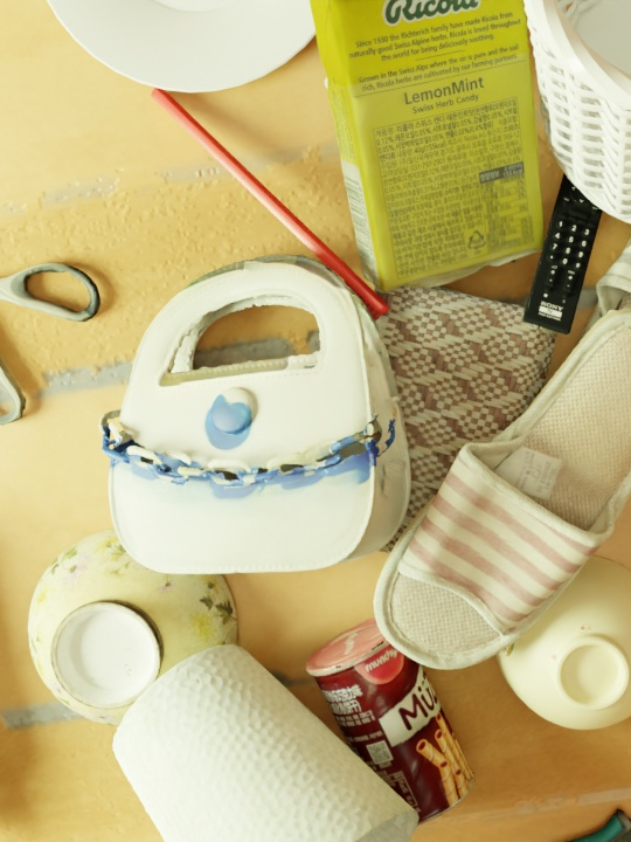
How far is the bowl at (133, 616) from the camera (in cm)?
71.6
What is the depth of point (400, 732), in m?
0.680
